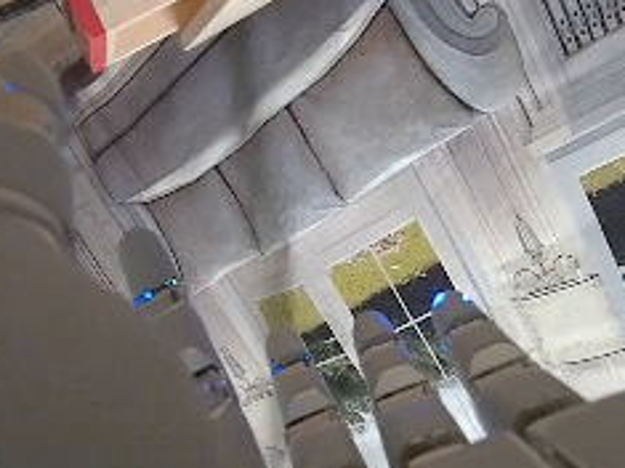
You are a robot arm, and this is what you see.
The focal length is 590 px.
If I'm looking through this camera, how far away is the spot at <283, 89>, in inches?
About 31.1 inches from the camera.
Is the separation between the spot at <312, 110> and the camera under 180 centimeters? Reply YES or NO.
YES
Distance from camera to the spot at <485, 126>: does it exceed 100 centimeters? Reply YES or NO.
NO
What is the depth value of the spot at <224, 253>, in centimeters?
The spot at <224, 253> sits about 98.5 centimeters away.
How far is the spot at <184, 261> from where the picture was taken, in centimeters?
Around 100.9 centimeters.
